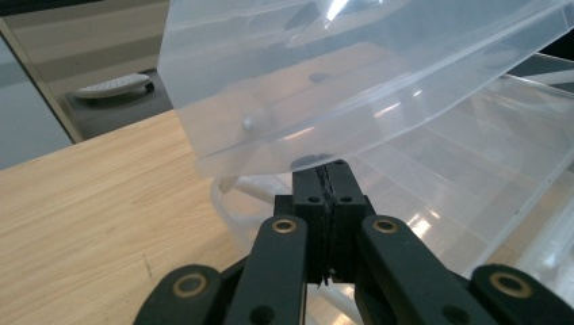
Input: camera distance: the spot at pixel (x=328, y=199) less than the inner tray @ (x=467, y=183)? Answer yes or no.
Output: yes
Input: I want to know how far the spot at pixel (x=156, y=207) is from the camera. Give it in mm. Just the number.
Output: 344
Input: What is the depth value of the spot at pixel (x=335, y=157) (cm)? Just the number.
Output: 11.1
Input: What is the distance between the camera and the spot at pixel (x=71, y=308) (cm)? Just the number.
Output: 25.8
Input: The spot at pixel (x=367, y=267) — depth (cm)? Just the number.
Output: 7.4
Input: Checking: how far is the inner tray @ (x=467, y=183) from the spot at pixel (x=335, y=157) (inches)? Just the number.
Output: 12.0
